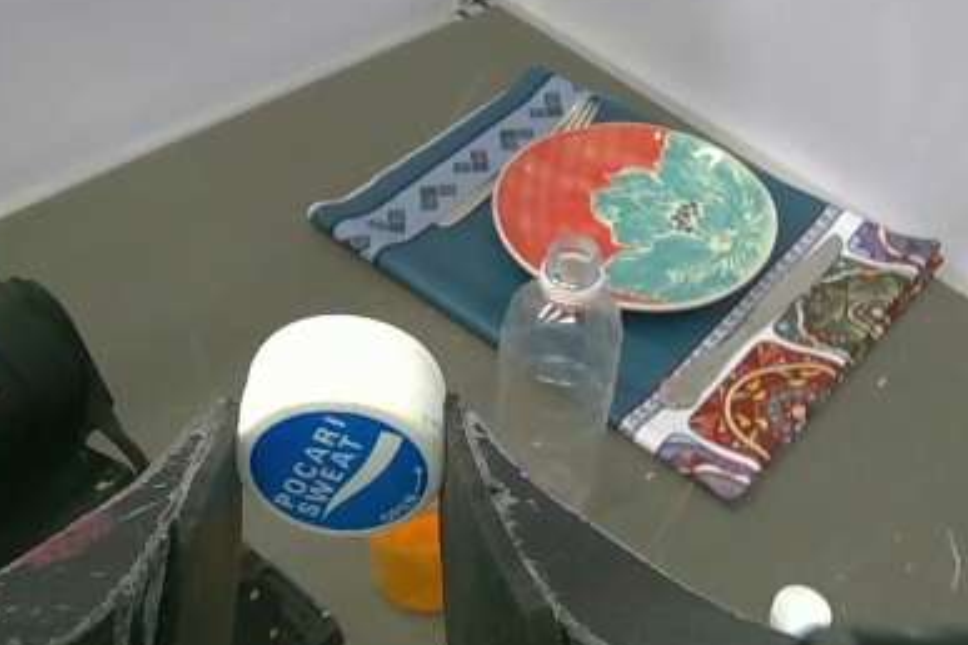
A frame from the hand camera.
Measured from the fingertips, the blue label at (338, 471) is 1.6 cm away.
